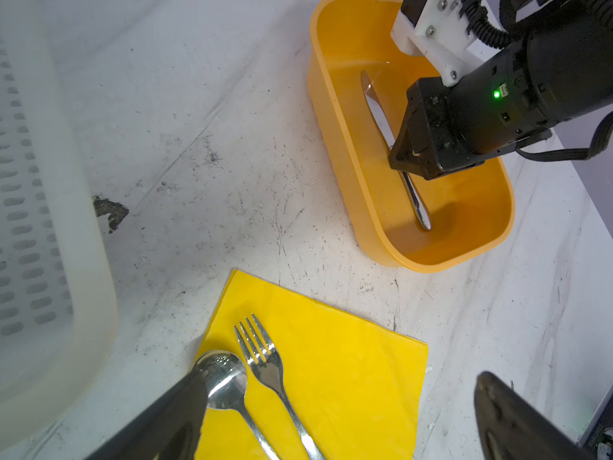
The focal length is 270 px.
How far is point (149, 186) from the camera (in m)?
0.213
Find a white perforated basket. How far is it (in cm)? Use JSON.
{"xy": [42, 292], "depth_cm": 17.4}
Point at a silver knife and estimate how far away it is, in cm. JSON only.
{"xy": [373, 101], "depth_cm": 30.4}
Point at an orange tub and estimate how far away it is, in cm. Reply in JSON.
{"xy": [468, 199], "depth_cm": 30.7}
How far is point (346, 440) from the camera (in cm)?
22.4
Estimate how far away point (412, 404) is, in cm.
25.2
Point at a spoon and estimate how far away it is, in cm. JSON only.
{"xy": [219, 364], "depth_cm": 18.8}
